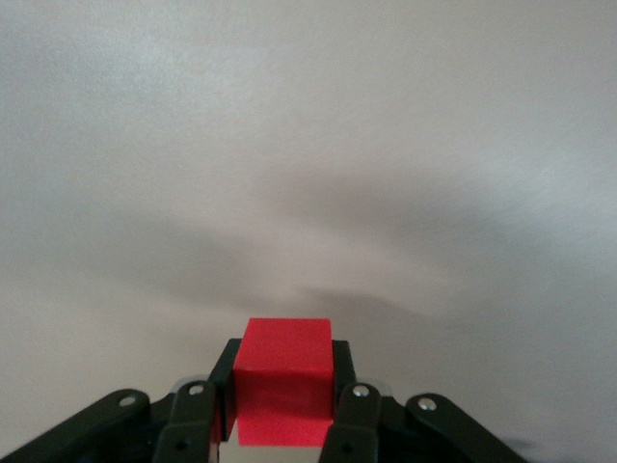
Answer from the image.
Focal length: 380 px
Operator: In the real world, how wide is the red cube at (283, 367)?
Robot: 3.3 cm.
